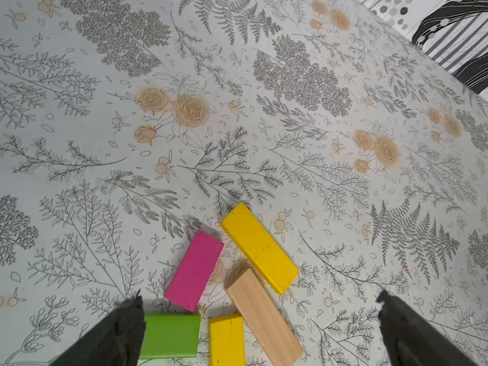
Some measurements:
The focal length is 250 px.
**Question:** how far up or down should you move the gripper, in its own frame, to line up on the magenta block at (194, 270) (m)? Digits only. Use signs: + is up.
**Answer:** -0.097

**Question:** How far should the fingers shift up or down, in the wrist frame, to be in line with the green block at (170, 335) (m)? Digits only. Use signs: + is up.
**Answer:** -0.127

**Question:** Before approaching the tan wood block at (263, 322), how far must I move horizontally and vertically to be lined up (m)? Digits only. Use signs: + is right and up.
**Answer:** (0.008, -0.144)

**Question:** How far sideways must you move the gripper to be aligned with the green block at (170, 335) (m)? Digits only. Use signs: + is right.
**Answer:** -0.072

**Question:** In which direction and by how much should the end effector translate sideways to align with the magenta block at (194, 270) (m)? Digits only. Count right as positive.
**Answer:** -0.056

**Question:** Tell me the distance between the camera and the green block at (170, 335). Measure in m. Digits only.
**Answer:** 0.211

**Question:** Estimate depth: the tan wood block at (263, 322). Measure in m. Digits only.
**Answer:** 0.239

